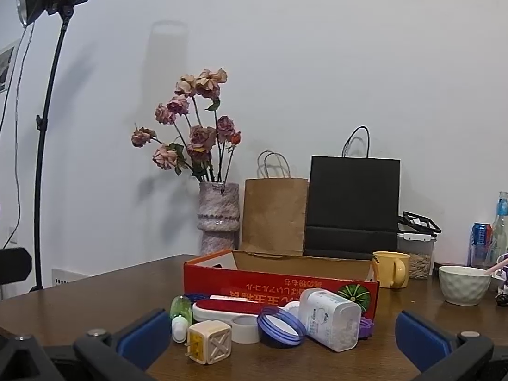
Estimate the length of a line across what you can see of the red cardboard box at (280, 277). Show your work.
Real size ≈ 32.7 cm
Endpoints: (184, 264), (377, 291)
Apparent size = sqrt((377 - 184)^2 + (291 - 264)^2) = 195 px
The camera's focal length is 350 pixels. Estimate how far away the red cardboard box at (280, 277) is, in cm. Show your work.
Distance from the camera = focal length * real size / apparent size = 350 * 32.7 / 195 = 58.7 cm
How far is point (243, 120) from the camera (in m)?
1.107
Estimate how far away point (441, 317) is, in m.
0.564
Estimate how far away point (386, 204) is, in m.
0.908
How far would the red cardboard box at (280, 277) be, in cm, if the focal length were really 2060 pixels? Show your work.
Distance from the camera = focal length * real size / apparent size = 2060 * 32.7 / 195 = 345.4 cm
